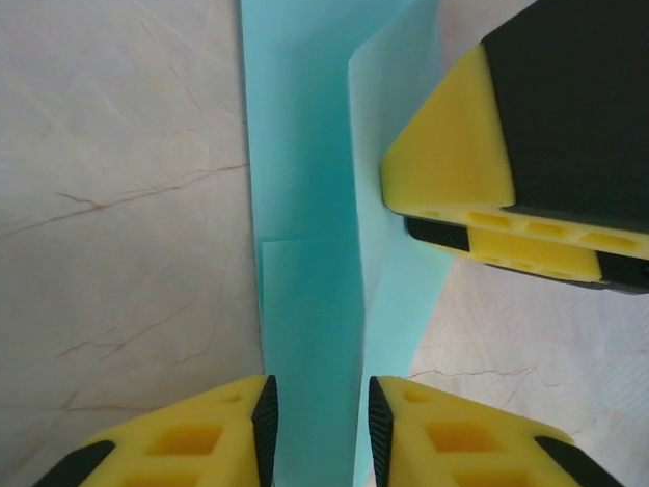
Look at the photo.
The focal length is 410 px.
the paper plane at x=304, y=201 z distance from camera - 11.7 cm
the point at x=562, y=345 z distance from camera - 21.8 cm
the point at x=266, y=350 z distance from camera - 10.6 cm
the point at x=70, y=421 z distance from camera - 7.7 cm
the point at x=110, y=378 z distance from camera - 8.2 cm
the point at x=573, y=212 z distance from camera - 7.1 cm
